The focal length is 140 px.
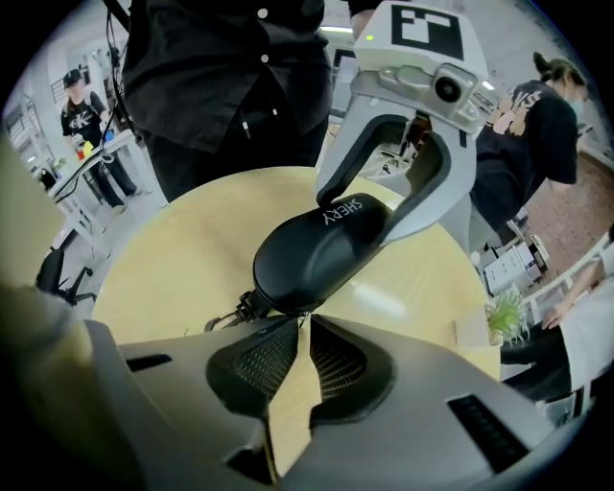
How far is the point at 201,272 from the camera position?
0.12m

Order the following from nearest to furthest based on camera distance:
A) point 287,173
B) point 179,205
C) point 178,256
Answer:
1. point 178,256
2. point 179,205
3. point 287,173

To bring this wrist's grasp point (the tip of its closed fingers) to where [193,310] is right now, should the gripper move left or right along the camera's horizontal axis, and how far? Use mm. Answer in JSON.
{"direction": "left", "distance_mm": 92}

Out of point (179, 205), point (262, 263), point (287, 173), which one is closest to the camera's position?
point (262, 263)

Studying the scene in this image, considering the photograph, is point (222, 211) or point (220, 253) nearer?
point (220, 253)

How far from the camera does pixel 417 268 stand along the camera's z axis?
0.552 ft

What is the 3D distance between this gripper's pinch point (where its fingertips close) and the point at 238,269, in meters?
0.07

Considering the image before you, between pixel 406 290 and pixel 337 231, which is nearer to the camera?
pixel 337 231

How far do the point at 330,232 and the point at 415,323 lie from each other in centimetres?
13.9

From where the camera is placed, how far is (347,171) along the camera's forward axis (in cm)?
9.9

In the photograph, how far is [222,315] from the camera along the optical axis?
10.4 centimetres

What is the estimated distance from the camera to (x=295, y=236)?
98 millimetres

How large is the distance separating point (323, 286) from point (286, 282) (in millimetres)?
25

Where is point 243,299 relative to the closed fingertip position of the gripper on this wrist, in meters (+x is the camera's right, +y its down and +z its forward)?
(-0.046, -0.008, 0.004)

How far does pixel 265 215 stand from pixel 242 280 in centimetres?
8.8

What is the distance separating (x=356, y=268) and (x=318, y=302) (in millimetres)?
41

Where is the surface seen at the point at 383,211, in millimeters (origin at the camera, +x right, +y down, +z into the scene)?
(76, -33, 132)

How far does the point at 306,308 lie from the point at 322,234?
52mm

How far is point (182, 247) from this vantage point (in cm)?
13.1

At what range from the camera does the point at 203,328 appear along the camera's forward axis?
0.10 metres

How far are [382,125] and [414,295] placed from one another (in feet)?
0.58

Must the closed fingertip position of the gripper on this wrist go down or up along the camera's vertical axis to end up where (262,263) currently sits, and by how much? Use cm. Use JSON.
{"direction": "up", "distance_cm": 4.1}

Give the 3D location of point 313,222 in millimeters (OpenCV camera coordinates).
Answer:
(5, -16, 104)

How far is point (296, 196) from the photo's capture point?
0.694 ft

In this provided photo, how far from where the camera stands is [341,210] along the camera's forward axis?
0.384 ft

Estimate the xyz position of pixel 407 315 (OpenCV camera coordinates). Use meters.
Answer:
(0.108, 0.076, 0.128)

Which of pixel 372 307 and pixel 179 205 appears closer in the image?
pixel 372 307
